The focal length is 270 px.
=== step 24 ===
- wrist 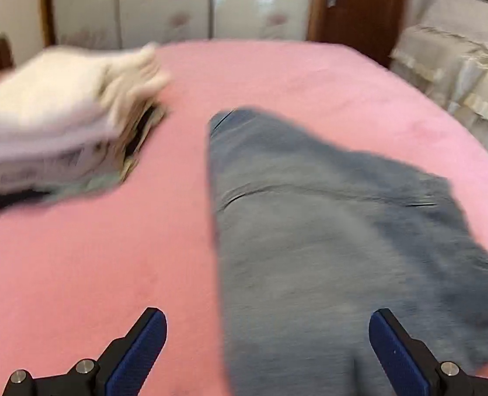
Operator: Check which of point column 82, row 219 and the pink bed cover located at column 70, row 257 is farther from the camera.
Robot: point column 82, row 219
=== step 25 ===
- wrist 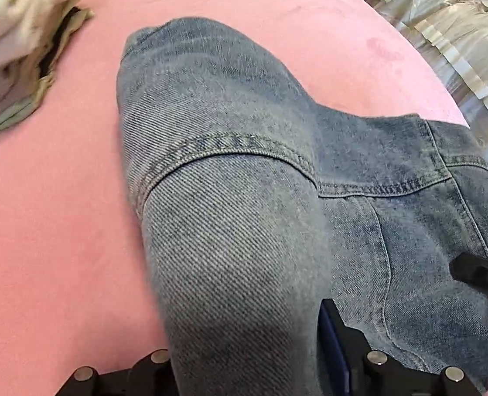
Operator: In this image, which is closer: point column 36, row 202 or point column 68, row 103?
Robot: point column 36, row 202
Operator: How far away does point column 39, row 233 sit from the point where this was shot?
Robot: 16.8 centimeters
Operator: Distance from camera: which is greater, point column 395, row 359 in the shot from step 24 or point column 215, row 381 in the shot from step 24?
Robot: point column 215, row 381 in the shot from step 24
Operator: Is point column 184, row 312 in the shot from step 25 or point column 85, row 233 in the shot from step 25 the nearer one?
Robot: point column 184, row 312 in the shot from step 25
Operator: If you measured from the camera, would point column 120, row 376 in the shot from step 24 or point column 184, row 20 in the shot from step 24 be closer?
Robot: point column 120, row 376 in the shot from step 24
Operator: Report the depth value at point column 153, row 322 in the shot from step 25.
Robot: 16.4 centimeters
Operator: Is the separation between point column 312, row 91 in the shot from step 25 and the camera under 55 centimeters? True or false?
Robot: true
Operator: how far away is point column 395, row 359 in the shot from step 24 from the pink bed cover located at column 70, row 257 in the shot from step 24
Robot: 29.6 centimeters
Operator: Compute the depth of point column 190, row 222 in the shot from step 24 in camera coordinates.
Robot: 28.3 centimeters
